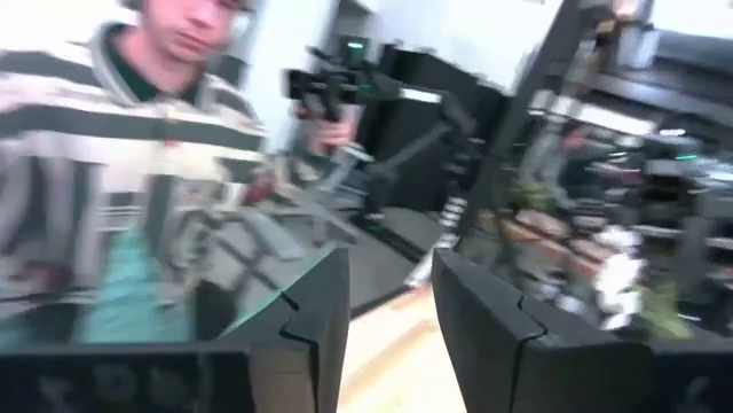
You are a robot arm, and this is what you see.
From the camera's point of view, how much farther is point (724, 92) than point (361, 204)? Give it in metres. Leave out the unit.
2.63
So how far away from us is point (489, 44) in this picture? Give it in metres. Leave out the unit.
3.97
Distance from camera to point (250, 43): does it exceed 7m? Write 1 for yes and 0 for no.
0
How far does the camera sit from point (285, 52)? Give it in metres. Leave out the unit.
3.92
